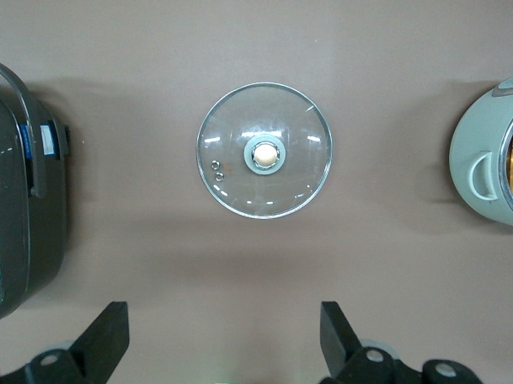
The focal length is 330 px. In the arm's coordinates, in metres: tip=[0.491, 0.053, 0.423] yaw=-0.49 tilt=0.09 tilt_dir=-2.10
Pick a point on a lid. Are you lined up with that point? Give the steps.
Lid: at (264, 185)
Going straight down, the gripper lands at: (241, 177)
Error right in the image: about 0.042 m
Error up in the image: about -0.015 m
Image right, in the arm's axes = (cos(yaw), sin(yaw)) = (cos(-0.49), sin(-0.49)) = (0.882, -0.471)
Image up, in the arm's axes = (-sin(yaw), cos(yaw)) = (0.471, 0.882)
Move = error right * image right + error up * image up = 0.042 * (0.882, -0.471) + (-0.015) * (0.471, 0.882) = (0.030, -0.033) m
New position = tip + move = (0.491, 0.053) + (0.030, -0.033) = (0.521, 0.020) m
Distance to move = sqrt(0.030^2 + (-0.033)^2) = 0.045 m
Lined up (within 0.02 m)? 0.045 >= 0.02, so no
